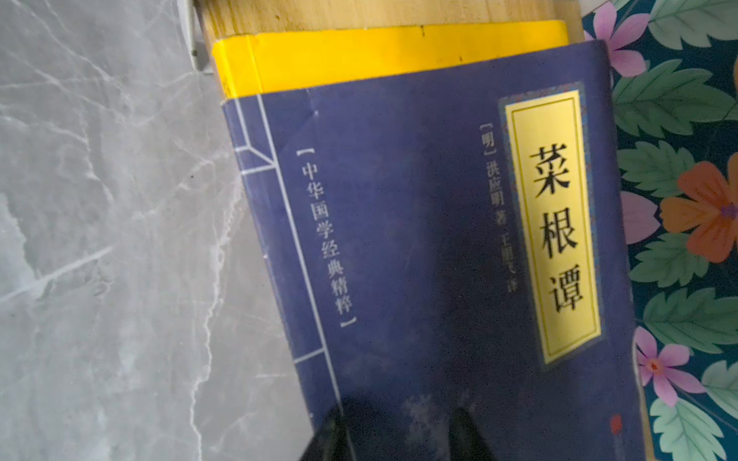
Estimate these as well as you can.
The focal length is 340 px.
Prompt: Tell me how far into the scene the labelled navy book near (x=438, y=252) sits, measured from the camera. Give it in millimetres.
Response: 109mm

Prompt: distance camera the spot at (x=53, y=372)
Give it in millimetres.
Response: 121mm

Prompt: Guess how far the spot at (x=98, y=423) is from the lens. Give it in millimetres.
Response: 125mm

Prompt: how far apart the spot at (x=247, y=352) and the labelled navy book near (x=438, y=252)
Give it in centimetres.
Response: 9.1cm

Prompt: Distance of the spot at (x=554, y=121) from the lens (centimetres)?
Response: 11.9cm

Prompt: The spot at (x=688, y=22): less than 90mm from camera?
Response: No

